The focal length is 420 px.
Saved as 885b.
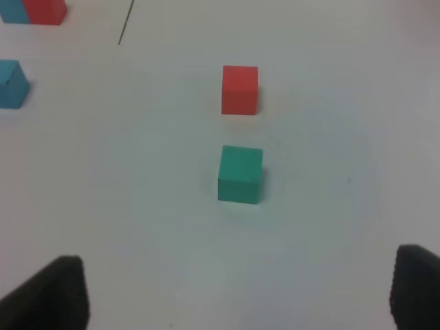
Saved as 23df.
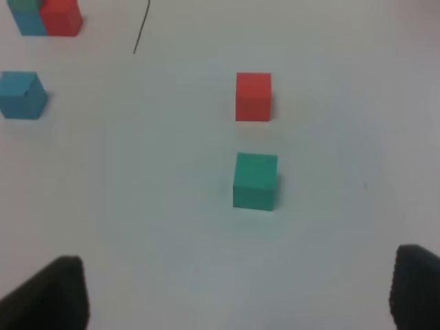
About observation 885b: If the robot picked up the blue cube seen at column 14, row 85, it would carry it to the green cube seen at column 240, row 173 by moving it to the right in the frame.
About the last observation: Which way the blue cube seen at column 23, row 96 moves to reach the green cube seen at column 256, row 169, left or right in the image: right.
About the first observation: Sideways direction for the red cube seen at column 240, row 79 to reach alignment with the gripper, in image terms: left.
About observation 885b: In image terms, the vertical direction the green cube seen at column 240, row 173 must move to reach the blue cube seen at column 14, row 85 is up.
